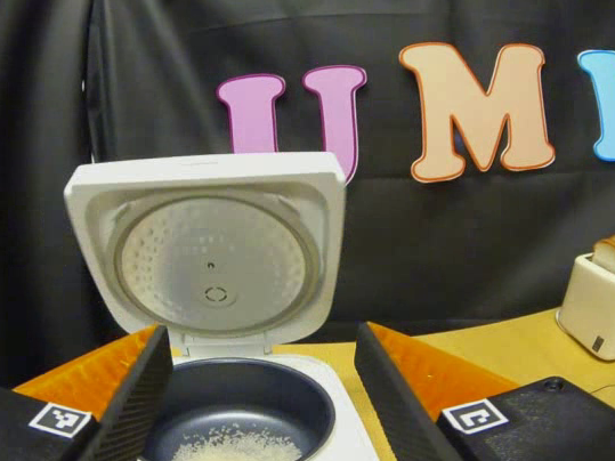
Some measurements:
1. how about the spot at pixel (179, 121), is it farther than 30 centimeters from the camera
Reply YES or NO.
YES
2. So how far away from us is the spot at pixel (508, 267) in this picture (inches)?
27.9 inches
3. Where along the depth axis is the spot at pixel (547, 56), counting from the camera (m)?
0.566 meters
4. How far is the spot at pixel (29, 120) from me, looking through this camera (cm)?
49.0 centimeters
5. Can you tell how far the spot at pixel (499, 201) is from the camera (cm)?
66.9 centimeters
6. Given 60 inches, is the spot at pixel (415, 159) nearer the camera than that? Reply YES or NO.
YES
